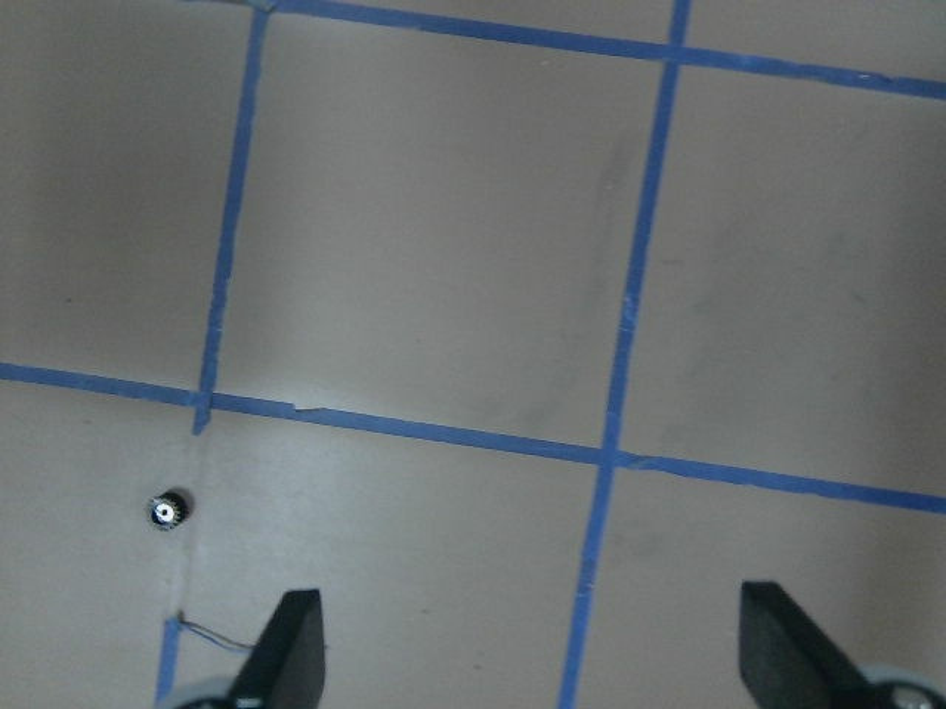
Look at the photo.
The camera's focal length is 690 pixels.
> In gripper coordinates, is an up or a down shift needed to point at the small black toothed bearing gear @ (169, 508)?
down
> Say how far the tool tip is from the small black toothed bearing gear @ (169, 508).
32.6 cm
